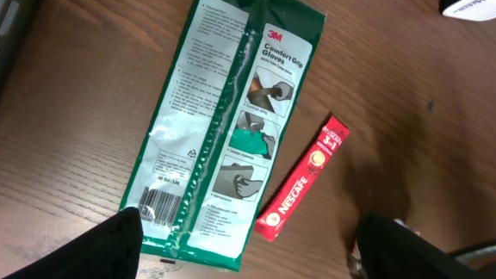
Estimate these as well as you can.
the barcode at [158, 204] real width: 1.4 in
